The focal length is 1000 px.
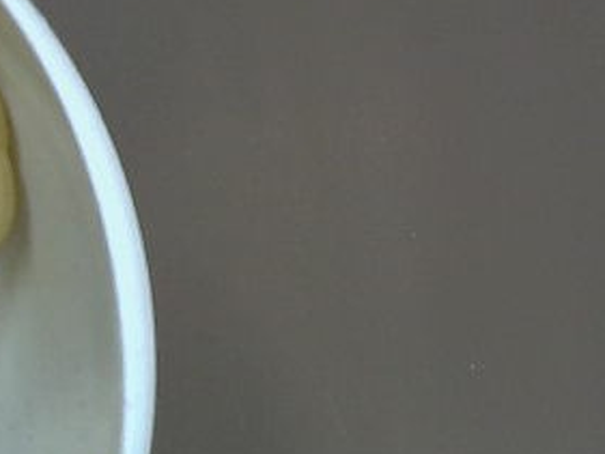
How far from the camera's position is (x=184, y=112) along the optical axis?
0.411 meters

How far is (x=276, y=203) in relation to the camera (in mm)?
400

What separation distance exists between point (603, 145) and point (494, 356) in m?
0.090

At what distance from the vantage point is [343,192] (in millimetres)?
387

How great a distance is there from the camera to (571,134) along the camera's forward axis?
0.346 metres

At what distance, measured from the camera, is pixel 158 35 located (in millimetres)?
410

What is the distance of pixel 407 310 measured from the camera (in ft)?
1.260

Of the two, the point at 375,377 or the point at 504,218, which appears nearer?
the point at 504,218

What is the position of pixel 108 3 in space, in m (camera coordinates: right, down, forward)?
(-0.079, -0.092, 0.417)

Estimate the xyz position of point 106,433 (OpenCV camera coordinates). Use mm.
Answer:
(-39, 41, 211)

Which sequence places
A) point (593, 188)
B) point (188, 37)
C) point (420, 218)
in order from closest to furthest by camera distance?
point (593, 188) → point (420, 218) → point (188, 37)

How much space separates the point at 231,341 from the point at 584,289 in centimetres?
14.7

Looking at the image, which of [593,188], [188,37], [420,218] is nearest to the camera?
[593,188]

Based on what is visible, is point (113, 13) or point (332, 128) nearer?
point (332, 128)

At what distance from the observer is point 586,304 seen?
1.163 feet

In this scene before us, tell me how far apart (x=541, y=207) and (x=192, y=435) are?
0.585 feet

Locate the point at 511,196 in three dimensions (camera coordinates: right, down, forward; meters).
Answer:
(0.076, -0.011, 0.360)

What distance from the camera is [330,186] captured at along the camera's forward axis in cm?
38.9

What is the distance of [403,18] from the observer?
1.199ft

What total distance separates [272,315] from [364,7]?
12.8 cm

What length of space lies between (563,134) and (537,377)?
0.298ft

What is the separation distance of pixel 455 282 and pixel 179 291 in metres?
0.119

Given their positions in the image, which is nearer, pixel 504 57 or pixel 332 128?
pixel 504 57
